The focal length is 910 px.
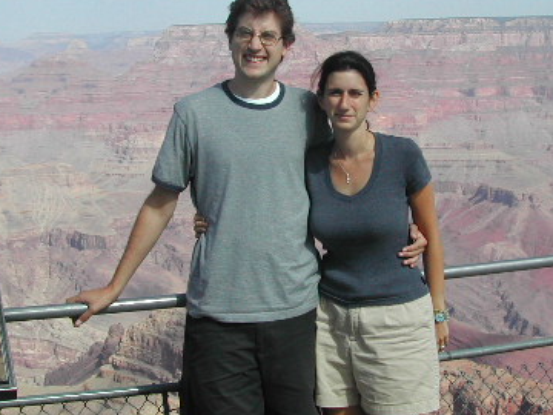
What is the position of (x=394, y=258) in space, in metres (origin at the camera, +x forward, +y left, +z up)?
(2.92, -0.38, -0.16)

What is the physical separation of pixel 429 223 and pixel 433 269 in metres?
0.17

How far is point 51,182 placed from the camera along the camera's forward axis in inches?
2879

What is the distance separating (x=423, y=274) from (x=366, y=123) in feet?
1.77

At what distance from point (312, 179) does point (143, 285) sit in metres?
52.4

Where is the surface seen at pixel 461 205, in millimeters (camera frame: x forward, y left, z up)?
(73684, -15035, 199)

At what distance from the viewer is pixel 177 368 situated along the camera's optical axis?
2448 cm

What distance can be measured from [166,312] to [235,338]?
77.0ft

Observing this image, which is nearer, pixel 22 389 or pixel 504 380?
pixel 504 380

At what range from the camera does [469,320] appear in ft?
181

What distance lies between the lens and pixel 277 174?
283 centimetres

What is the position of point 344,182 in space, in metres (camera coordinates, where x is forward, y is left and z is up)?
(2.90, -0.22, 0.08)

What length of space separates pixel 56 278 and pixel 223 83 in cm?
5983

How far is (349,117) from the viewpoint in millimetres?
2827

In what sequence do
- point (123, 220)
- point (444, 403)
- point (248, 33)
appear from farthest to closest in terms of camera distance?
point (123, 220)
point (444, 403)
point (248, 33)

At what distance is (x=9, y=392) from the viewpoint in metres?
2.80

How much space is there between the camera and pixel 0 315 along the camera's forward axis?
2864 millimetres

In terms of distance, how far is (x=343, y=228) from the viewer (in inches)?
112

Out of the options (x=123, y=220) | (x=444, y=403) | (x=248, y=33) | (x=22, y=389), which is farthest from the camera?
(x=123, y=220)

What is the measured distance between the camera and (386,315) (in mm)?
2902

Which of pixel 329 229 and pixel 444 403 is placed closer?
pixel 329 229

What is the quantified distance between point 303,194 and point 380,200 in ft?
0.80

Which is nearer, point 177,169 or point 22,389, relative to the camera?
point 177,169
